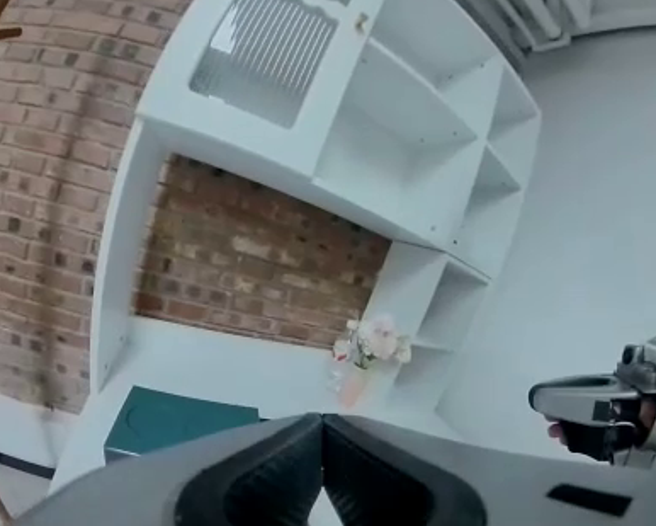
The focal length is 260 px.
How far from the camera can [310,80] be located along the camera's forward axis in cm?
40.0

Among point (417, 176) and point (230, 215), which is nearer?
point (230, 215)

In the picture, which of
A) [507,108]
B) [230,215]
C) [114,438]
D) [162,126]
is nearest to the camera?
[114,438]

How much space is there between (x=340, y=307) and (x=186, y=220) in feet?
1.905

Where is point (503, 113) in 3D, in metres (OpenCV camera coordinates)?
(0.662, -0.580, 0.809)

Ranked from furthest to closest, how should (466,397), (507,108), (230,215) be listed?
(466,397)
(507,108)
(230,215)

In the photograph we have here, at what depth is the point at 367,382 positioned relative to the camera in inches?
28.34

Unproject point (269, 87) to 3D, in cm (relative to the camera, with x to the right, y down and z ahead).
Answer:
(-9.3, -29.1, 38.0)

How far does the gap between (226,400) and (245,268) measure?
377 mm

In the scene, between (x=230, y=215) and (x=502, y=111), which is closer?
(x=230, y=215)

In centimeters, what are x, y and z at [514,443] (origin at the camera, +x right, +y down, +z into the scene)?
(74.5, 68.7, 73.7)

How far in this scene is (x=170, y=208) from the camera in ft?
2.037

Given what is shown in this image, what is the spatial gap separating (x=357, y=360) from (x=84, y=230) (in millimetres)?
829

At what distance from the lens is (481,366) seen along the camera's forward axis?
0.971 meters

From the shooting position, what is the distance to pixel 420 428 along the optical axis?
2.240 feet

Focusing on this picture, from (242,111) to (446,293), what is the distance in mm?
858

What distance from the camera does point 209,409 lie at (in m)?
0.391

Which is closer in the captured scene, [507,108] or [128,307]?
[128,307]

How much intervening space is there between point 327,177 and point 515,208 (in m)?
0.632

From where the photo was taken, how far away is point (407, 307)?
0.697m

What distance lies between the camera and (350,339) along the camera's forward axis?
2.400ft

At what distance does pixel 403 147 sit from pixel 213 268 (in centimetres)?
69.6

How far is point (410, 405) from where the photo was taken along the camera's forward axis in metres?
0.789
